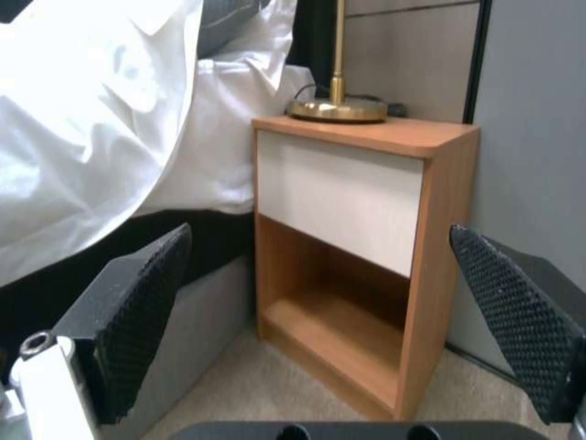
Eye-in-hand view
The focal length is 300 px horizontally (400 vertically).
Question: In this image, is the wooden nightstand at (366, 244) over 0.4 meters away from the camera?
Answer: Yes

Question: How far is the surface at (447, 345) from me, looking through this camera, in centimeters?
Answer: Estimated at 79.9 centimeters.

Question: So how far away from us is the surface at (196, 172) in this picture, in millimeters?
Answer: 572 millimeters, roughly.

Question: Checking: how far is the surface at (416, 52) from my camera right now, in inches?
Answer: That's 28.1 inches.

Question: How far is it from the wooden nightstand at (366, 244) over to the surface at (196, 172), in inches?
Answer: approx 13.2 inches

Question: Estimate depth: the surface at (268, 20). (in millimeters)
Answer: 669 millimeters or so.

